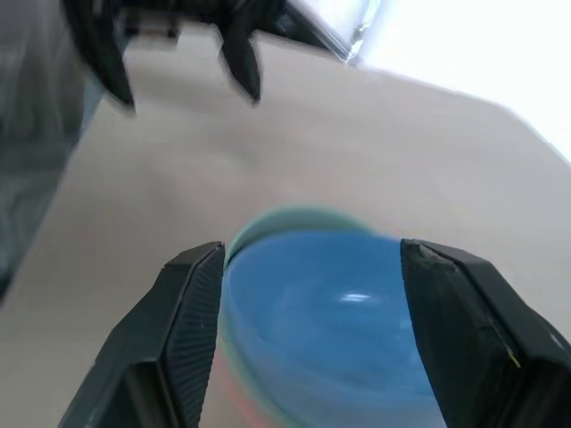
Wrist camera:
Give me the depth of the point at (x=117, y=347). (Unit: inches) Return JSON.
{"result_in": 2.3}

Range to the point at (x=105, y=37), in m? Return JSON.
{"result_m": 0.177}

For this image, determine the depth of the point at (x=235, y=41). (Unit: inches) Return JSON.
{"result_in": 8.4}

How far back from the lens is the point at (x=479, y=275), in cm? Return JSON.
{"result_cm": 7.0}

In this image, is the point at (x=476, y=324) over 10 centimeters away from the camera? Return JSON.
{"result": false}

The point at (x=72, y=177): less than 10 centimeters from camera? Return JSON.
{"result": false}

